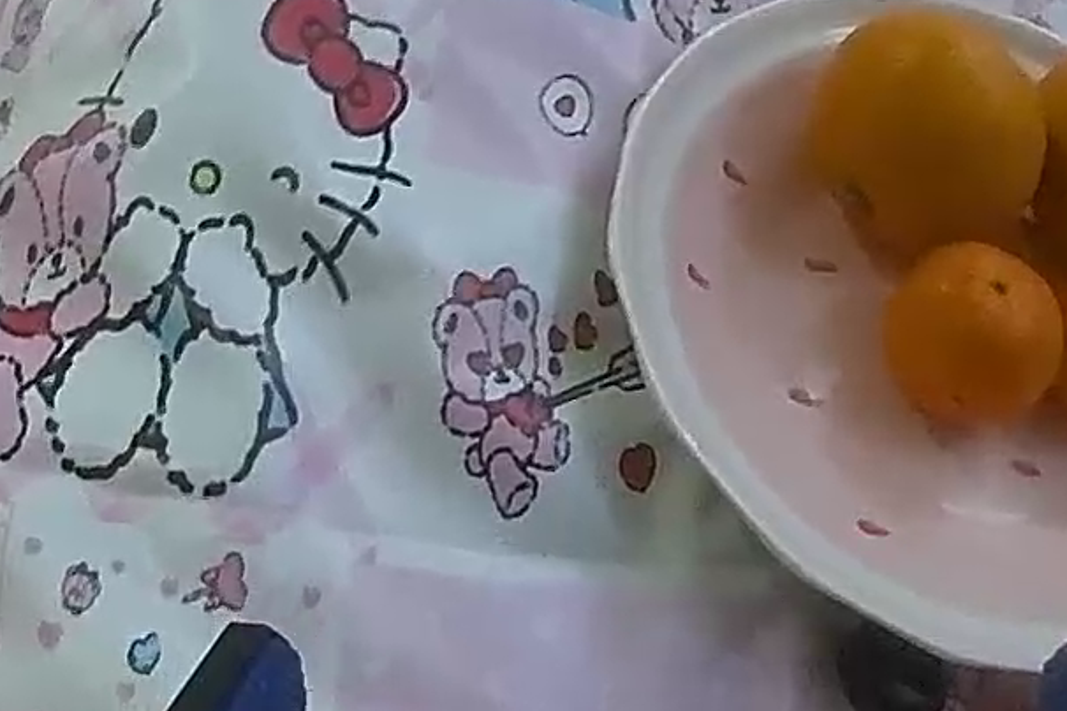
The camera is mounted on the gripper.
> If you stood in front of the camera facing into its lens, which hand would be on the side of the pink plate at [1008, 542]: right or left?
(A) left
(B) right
(A) left
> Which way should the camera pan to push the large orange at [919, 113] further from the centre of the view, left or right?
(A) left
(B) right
(A) left
